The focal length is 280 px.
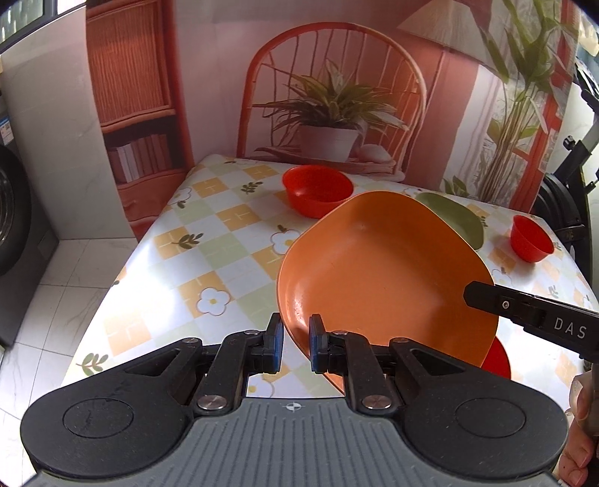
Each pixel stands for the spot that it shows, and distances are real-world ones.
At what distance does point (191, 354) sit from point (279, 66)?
1.713 ft

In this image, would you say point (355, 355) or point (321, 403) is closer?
point (321, 403)

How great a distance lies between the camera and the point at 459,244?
0.201 metres

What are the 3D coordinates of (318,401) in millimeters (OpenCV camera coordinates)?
(6, 35, 61)

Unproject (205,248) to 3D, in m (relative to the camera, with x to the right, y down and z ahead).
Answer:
(-0.119, -0.008, 0.370)

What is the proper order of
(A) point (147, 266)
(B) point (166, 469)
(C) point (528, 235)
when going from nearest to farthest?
1. (B) point (166, 469)
2. (A) point (147, 266)
3. (C) point (528, 235)

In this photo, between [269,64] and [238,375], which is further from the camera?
[269,64]

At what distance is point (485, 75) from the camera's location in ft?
1.362

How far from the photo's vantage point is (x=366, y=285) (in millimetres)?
203

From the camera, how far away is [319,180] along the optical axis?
1.500ft

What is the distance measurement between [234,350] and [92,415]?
0.169ft

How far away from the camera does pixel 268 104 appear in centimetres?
50.4

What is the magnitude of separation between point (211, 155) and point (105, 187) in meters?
0.594

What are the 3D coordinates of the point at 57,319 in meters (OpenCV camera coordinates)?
(-0.871, 0.239, 0.741)

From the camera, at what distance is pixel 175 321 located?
11.41 inches

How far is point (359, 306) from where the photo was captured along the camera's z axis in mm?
192

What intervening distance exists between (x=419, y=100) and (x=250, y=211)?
1.409 feet

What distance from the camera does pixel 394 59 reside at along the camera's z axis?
1.386 feet

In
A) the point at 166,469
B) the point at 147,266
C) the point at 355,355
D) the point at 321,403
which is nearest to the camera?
the point at 166,469

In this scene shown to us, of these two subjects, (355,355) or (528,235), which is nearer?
(355,355)

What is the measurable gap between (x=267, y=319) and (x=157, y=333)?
0.126m

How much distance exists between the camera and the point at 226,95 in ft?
1.570

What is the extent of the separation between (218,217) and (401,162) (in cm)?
45.7
